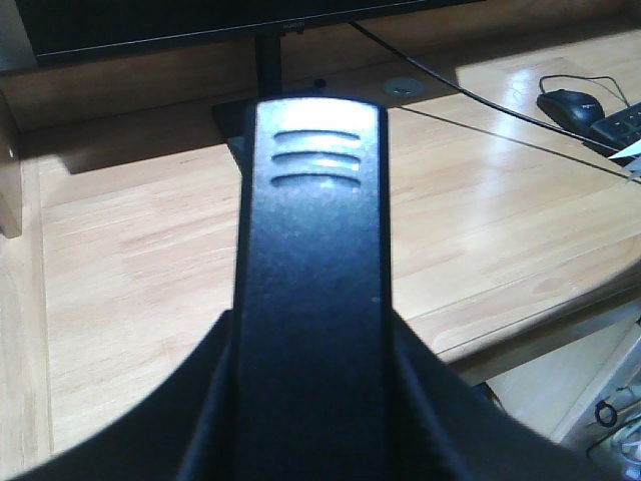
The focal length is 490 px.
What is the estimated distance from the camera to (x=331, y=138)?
0.107 meters

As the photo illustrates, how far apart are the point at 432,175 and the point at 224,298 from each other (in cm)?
30.3

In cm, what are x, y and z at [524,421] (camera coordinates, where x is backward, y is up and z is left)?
(-104.7, -42.9, -46.1)

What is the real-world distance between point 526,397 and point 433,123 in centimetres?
65.5

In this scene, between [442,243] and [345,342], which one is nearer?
[345,342]

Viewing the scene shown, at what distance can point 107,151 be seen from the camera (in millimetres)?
645

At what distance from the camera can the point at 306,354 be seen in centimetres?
9.3

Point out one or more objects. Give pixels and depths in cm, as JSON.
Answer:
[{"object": "stapler", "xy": [312, 230], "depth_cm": 10.0}]

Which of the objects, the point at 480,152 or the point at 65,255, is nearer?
the point at 65,255

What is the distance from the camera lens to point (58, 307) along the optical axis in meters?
0.455

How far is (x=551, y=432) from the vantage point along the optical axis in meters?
0.980

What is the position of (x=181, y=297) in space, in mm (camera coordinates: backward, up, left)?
(-464, -74, 118)

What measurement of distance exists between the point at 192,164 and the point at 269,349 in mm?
557

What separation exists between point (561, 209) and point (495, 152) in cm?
12.2

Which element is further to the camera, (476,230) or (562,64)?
(562,64)

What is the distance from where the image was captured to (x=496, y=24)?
35.27 inches

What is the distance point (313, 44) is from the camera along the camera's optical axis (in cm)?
77.5

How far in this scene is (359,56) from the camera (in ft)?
2.691
